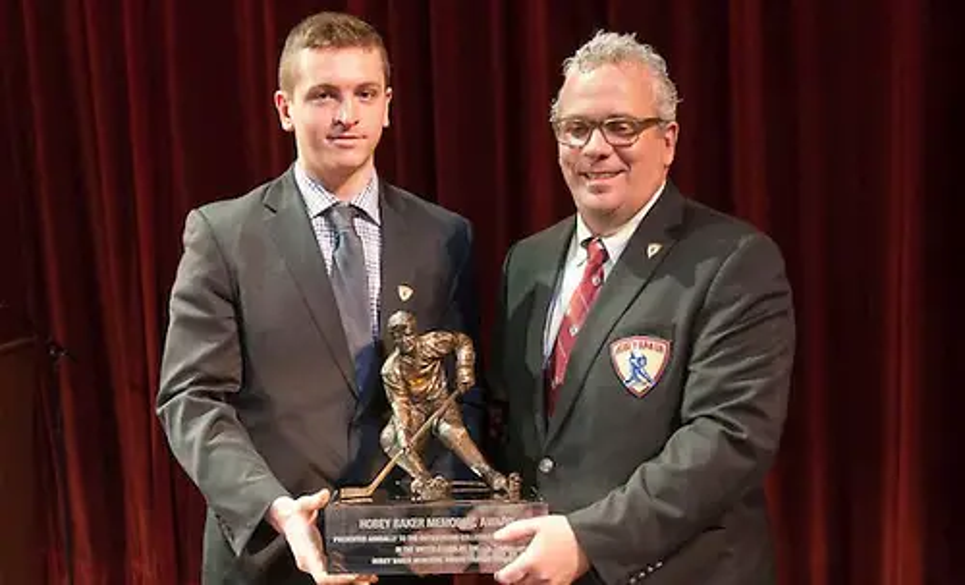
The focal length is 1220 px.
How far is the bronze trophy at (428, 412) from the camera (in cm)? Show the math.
Opposite edges: (407, 312), (408, 576)
True size: about 35.1 cm
Size in the image = sqrt((408 - 407)^2 + (576 - 312)^2) = 264 px
Depth = focal length * true size / size in the image = 1220 * 35.1 / 264 = 162.2 cm
